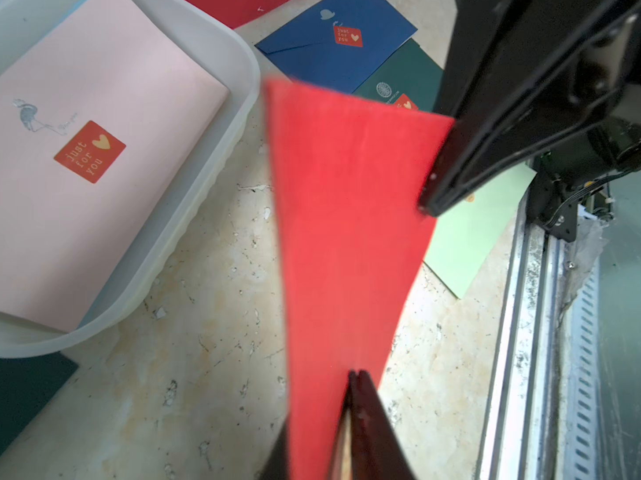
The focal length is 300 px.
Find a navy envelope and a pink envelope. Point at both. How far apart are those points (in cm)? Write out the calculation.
Navy envelope: at (300, 47), depth ≈ 35.0 cm
Pink envelope: at (60, 157), depth ≈ 21.0 cm
Difference across the image ≈ 21.2 cm
Depth difference = 35.0 − 21.0 = 14.0 cm
Total distance = √(difference across the image² + depth difference²) = √(21.2² + 14.0²) = 25.4 cm
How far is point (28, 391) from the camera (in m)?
0.184
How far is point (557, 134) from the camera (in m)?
0.098
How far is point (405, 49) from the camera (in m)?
0.409
